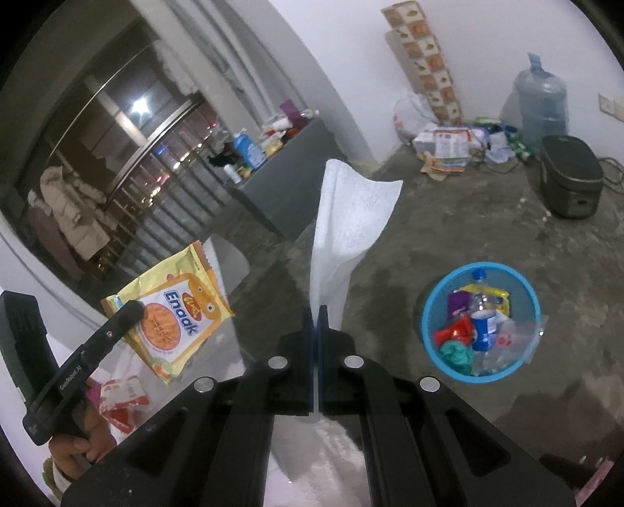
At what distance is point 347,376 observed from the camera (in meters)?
0.071

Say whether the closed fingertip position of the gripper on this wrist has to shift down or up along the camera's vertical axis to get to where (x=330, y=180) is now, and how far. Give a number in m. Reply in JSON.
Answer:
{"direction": "up", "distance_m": 0.078}

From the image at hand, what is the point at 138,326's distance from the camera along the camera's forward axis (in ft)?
0.514

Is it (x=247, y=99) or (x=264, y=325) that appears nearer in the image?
(x=264, y=325)

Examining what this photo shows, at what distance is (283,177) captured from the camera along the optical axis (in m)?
1.079

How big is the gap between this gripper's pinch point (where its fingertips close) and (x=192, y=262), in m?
0.136

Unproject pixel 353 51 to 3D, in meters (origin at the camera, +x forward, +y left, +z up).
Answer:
(0.873, -0.176, 1.040)

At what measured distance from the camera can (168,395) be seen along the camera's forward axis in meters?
0.313

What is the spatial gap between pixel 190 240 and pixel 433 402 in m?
2.679

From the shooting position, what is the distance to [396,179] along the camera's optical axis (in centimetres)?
109.5

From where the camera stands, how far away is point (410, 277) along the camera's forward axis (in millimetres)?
758

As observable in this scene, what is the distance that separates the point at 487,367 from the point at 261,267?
113.9cm

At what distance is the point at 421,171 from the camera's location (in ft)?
3.352

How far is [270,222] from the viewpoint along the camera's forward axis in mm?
1177

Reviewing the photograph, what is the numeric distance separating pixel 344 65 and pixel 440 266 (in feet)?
3.377

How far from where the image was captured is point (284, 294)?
104.4cm

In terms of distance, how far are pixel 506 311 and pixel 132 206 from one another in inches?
110.03

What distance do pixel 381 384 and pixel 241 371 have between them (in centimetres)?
25.7

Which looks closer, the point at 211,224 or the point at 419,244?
the point at 419,244

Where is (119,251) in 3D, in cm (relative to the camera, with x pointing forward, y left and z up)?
(191.4, 215.3, 5.6)

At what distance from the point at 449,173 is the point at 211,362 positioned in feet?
3.596

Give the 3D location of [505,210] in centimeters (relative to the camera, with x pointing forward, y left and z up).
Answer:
(66.4, -67.7, 16.9)

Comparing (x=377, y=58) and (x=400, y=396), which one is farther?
(x=377, y=58)

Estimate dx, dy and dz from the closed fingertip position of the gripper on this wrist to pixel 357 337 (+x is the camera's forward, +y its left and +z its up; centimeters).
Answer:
(60.6, -12.3, -22.4)

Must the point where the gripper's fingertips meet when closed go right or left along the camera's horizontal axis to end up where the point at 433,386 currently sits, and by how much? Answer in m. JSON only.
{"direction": "right", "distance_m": 0.034}

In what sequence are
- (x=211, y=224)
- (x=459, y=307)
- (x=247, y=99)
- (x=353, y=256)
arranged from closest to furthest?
1. (x=353, y=256)
2. (x=459, y=307)
3. (x=247, y=99)
4. (x=211, y=224)

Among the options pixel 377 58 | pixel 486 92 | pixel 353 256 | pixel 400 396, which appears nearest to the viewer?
pixel 400 396
